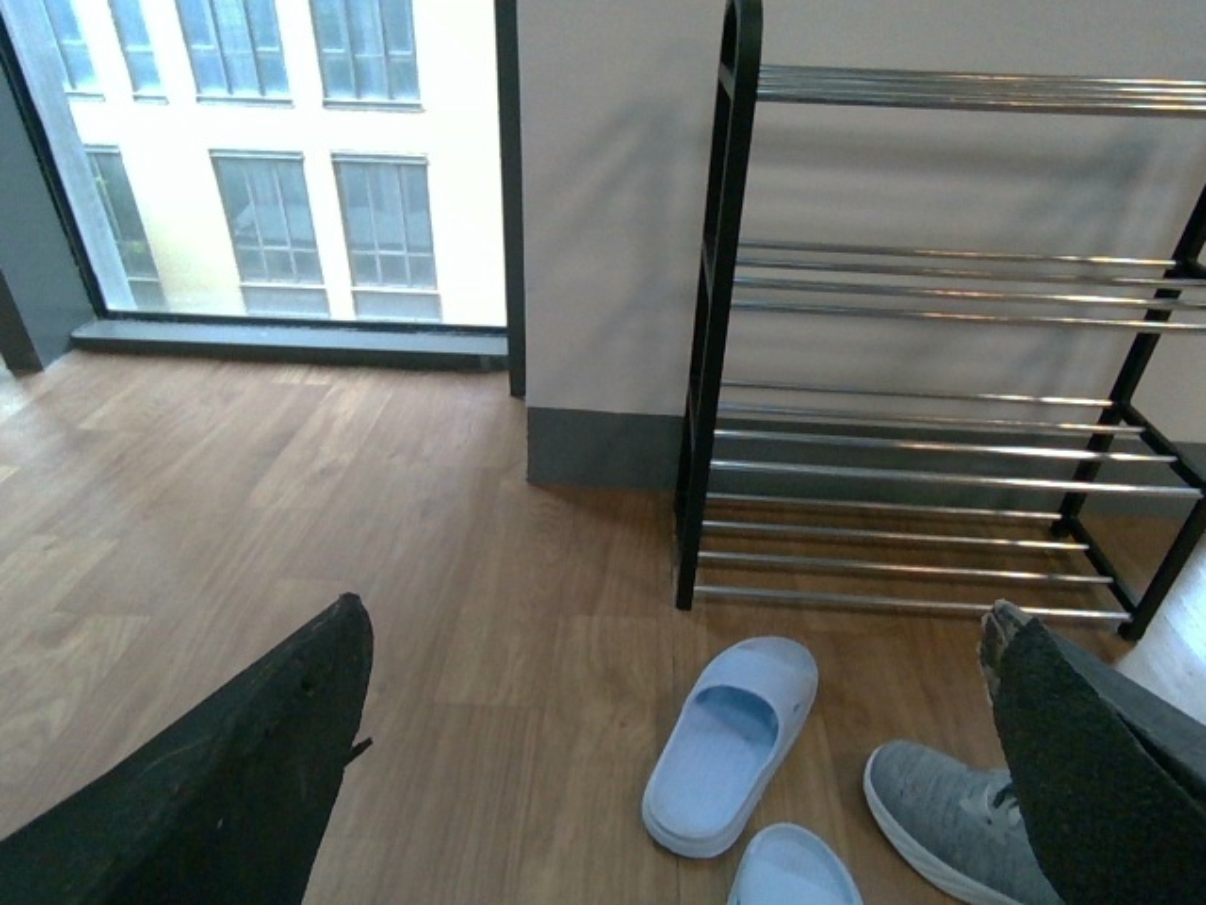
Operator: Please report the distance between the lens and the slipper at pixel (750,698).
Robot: Looks like 66.6 cm.
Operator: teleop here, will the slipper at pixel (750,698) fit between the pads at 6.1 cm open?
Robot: no
